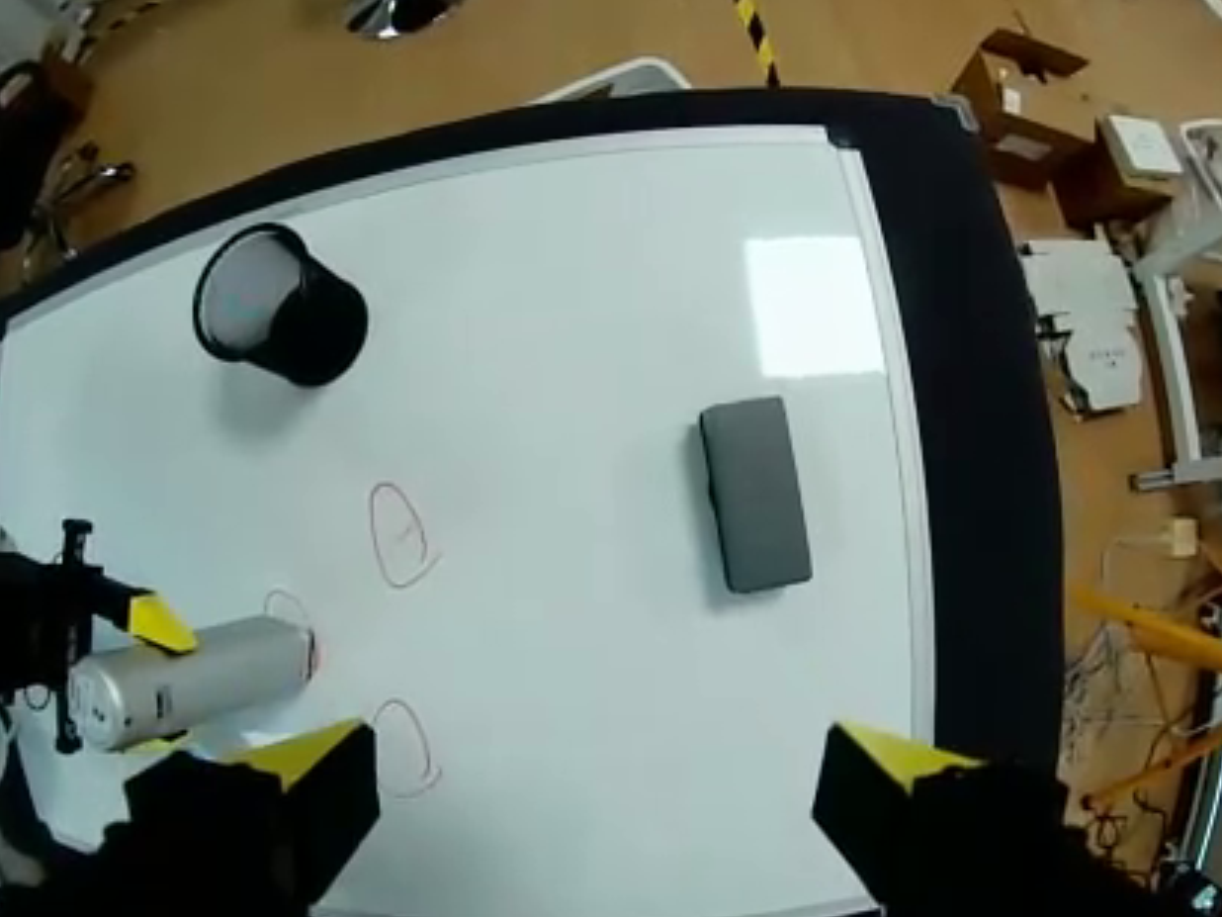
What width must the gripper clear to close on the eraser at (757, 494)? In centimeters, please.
5.3
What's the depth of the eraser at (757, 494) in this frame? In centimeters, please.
34.9
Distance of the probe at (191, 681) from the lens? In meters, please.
0.273
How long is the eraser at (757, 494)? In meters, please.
0.109
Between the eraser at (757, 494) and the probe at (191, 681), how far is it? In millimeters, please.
331
